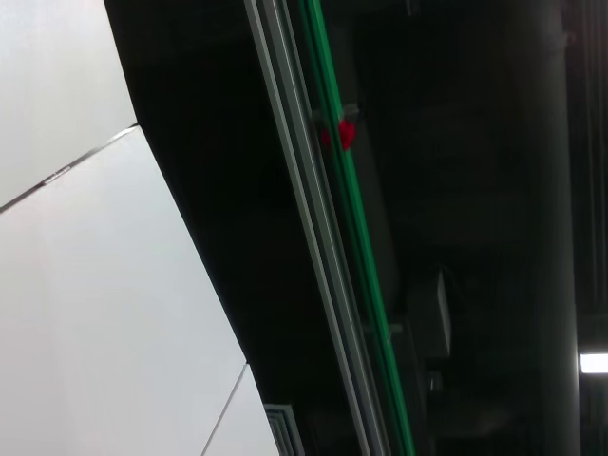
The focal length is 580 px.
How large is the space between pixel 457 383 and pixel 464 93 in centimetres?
136.7

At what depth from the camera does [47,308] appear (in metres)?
0.55

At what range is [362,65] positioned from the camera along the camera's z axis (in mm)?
2224

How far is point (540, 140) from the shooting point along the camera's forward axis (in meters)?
2.18

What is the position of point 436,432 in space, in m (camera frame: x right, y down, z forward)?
(0.687, 1.002, 2.899)

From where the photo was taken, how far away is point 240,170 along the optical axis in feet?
7.51

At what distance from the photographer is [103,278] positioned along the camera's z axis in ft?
2.04

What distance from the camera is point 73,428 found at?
0.54 m

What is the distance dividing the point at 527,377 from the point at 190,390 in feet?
7.53

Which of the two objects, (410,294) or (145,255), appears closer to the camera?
(145,255)

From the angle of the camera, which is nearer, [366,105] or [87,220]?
[87,220]

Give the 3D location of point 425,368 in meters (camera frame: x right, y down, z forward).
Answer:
(0.597, 0.645, 2.738)

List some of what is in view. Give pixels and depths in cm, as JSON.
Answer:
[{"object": "green rail", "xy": [356, 247], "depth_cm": 220.8}]

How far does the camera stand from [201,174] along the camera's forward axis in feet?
7.72

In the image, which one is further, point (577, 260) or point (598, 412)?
point (598, 412)

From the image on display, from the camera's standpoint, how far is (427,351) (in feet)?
8.48

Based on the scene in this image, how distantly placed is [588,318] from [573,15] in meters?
1.24

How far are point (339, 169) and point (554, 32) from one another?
2.858 ft
